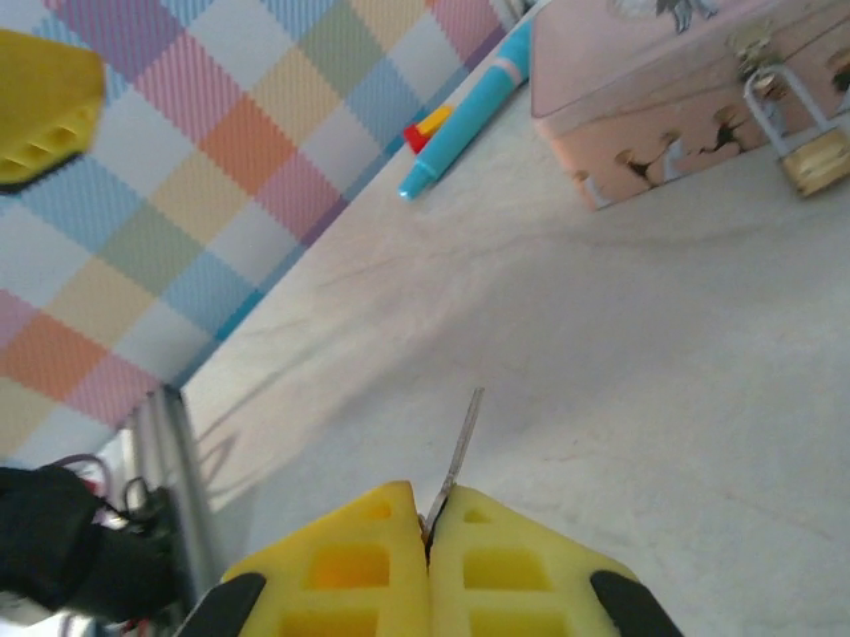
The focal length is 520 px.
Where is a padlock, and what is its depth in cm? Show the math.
Position in the image: (816, 165)
Edges: (767, 66), (833, 183)
Size in the image = √((833 - 767)² + (183 - 66)²) = 134 px
Actual size ≈ 7.3 cm
Distance from the camera = focal length · actual size / size in the image = 520 · 7.3 / 134 = 28.3 cm
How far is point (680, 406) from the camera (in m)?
0.257
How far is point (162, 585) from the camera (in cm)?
40.3
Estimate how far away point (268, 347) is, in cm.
55.8
